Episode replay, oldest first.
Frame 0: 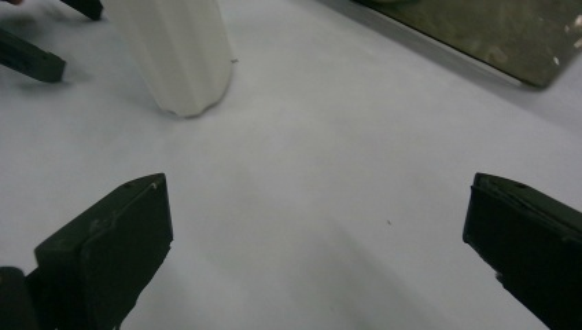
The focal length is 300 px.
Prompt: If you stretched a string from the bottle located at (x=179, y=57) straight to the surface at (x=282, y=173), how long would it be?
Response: approx 84 mm

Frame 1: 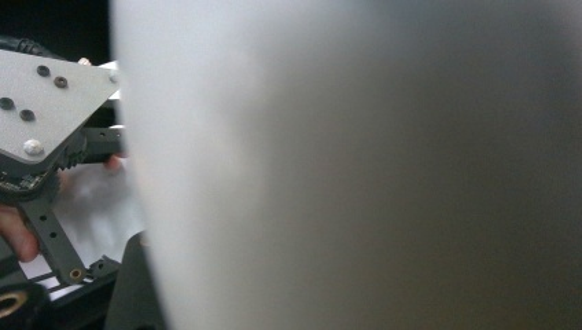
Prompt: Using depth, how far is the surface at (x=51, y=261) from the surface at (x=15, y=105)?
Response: Roughly 81 mm.

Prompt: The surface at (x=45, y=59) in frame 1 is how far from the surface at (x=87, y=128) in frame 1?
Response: About 61 mm, straight-line.

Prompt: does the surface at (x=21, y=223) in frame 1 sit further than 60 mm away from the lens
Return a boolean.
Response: True

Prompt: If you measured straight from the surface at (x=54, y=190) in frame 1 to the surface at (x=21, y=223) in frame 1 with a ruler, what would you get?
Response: Just about 23 mm.

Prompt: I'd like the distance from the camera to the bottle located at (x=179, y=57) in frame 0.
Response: Estimated at 159 mm.

